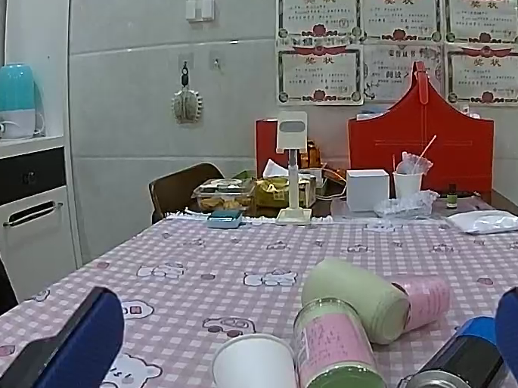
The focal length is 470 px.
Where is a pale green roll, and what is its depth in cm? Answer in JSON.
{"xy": [383, 308], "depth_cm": 44.6}
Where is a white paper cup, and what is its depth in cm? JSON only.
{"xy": [253, 366], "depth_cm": 32.9}
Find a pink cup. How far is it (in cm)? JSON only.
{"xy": [429, 294], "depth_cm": 48.7}
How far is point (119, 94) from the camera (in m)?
1.562
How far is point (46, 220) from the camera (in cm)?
147.5
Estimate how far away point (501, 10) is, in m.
1.352
